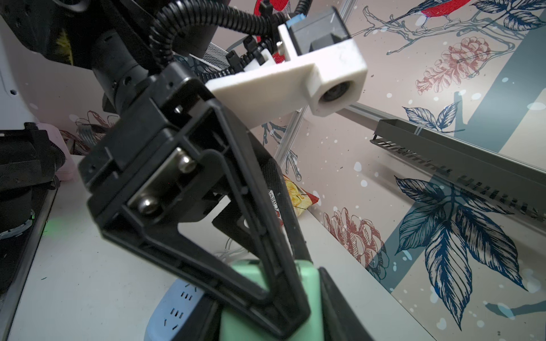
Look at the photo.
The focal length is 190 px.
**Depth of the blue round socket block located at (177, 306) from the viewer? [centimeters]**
26.3

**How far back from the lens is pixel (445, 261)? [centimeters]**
51.0

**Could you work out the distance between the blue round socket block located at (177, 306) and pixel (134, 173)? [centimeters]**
27.3

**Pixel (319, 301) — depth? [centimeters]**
7.7

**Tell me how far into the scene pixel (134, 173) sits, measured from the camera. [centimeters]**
7.2

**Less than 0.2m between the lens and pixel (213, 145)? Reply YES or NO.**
YES

